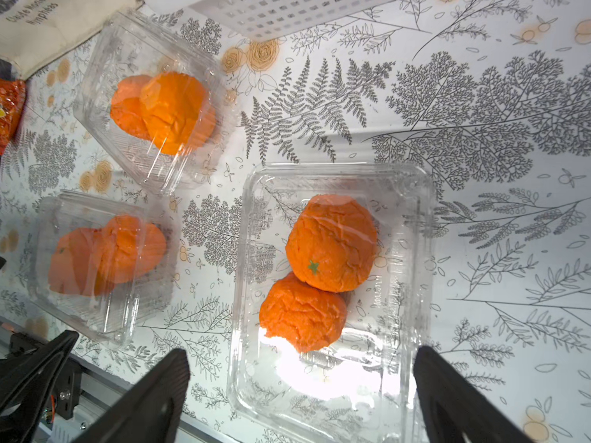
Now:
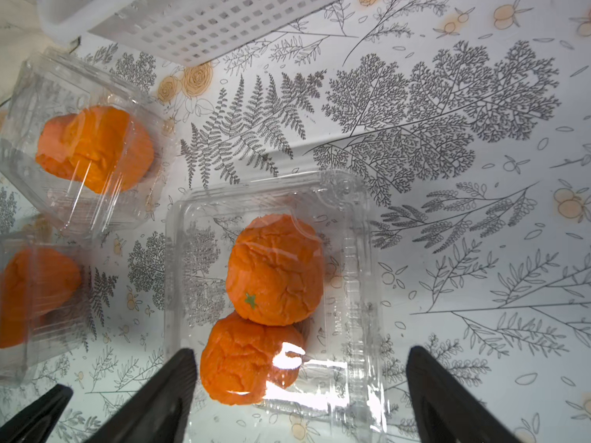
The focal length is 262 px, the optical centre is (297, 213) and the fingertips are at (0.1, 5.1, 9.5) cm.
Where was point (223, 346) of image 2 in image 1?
[285, 302]
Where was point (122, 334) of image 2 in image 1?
[173, 280]
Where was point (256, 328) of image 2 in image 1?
[312, 290]
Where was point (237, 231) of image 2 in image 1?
[290, 204]
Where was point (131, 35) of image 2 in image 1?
[218, 10]
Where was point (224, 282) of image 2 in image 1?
[276, 248]
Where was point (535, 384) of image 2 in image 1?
[553, 373]
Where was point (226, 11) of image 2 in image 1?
out of view
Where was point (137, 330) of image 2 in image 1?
[188, 279]
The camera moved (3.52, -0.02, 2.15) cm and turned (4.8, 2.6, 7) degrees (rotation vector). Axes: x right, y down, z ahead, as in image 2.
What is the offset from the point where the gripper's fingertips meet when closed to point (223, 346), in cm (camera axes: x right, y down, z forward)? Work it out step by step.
In image 1: (285, 302)
Lens distortion: small
Corrected for the turn = (285, 302) rotated by (-4.8, -2.6, -7) degrees = (285, 329)
Disparity in x = 285 - 223 = 62 px
Pixels from centre = 285 - 297 = -12 px
Depth = (focal length × move right - pixels from centre × move ahead) / disparity = (262 × 3.52 - (-12) × 2.15) / 62 = (922.24 - (-25.8)) / 62 = 948.04 / 62 = 15.3 cm
Right of the camera ≈ -4.3 cm
Down from the camera ≈ 7.3 cm
From the fingertips = (right, down, depth) - fingertips = (-4.3, 7.3, 15.3) - (0.1, 5.1, 9.5) = (-4.4, 2.2, 5.8) cm
Between the fingers? no
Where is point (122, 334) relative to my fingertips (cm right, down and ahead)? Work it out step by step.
In image 1: (173, 280)
Lens distortion: small
Corrected for the turn = (173, 280) rotated by (-4.8, -2.6, -7) degrees = (165, 322)
Disparity in x = 165 - 122 = 43 px
Pixels from centre = 165 - 297 = -132 px
Depth = (focal length × move right - pixels from centre × move ahead) / disparity = (262 × 3.52 - (-132) × 2.15) / 43 = (922.24 - (-283.8)) / 43 = 1206.04 / 43 = 28.0 cm
Right of the camera ≈ -18.7 cm
Down from the camera ≈ 12.2 cm
From the fingertips = (right, down, depth) - fingertips = (-18.7, 12.2, 28.0) - (0.1, 5.1, 9.5) = (-18.8, 7.1, 18.5) cm
Between the fingers? no
